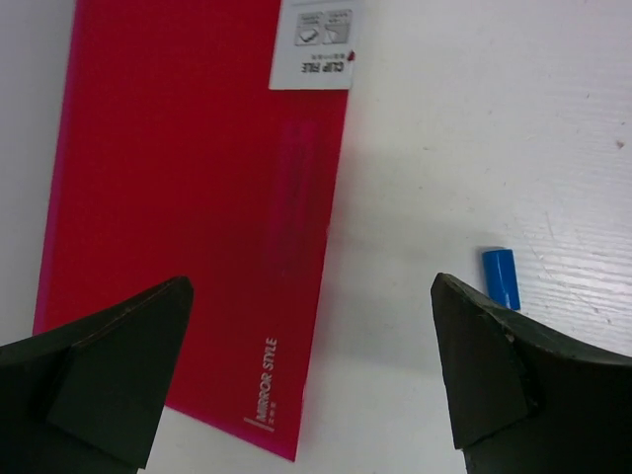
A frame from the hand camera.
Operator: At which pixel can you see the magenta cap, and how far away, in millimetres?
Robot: not in frame
Operator: how far is the surface at x=340, y=288 from the surface at x=310, y=334 in real life
No need to be exact.
Robot: 32 millimetres
Operator: Depth reading at the small blue cylinder? No need to be exact.
Robot: 195 millimetres
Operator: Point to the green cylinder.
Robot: not in view
Operator: From the camera, how far is the surface at x=260, y=59? No need to be exact.
Robot: 247 millimetres
